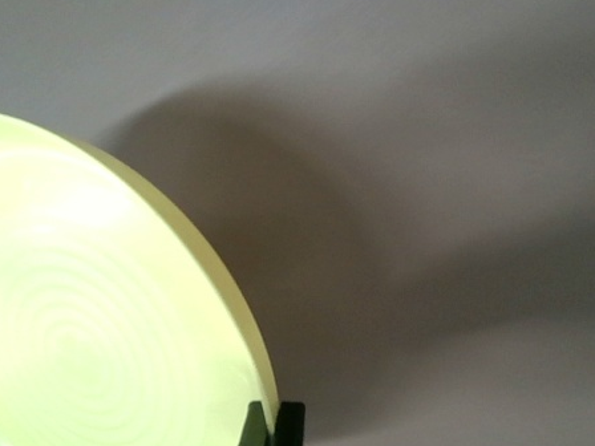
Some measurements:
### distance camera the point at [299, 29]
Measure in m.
Close to 0.206 meters.

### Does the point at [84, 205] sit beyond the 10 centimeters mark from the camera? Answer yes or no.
yes

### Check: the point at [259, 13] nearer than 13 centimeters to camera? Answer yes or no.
no

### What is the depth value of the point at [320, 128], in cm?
About 21.6 centimeters from the camera.

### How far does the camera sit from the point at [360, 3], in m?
I'd estimate 0.197 meters.

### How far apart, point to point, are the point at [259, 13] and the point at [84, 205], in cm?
The distance is about 10.2 centimeters.

